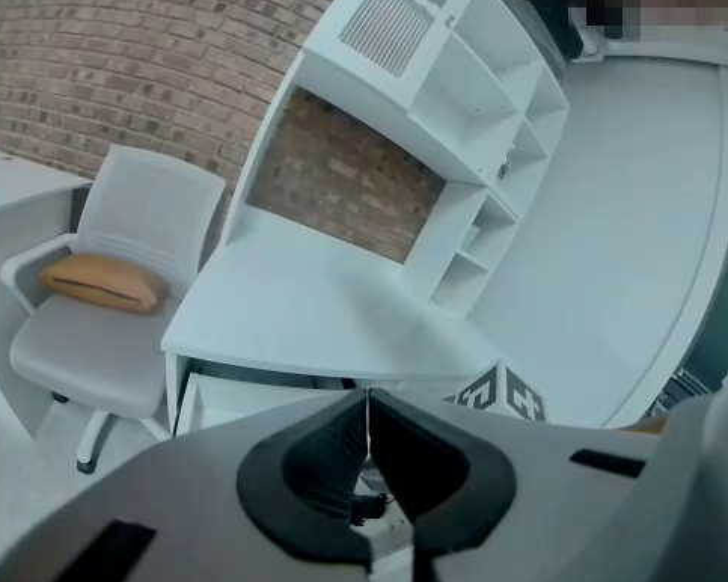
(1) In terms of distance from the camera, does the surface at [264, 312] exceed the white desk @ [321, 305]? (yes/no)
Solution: No.
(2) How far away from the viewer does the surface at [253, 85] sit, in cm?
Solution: About 52.9 cm.
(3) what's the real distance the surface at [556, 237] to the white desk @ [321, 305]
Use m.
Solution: About 1.185 m.
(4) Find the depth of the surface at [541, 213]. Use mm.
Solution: About 1006 mm.
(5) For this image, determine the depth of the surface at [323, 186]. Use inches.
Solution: About 30.7 in.
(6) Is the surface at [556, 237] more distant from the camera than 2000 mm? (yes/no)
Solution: No.
